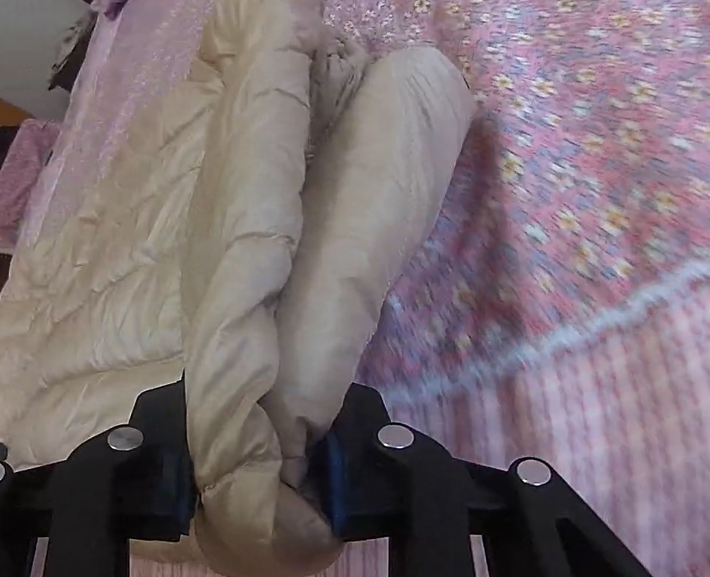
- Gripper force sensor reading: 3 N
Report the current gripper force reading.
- The gripper force reading is 3 N.
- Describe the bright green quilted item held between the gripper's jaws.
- The quilted item between the jaws is beige, not bright green.
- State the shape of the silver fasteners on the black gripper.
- round
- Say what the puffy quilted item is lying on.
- pink floral fabric
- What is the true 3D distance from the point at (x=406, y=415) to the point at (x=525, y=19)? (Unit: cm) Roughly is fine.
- ~20 cm
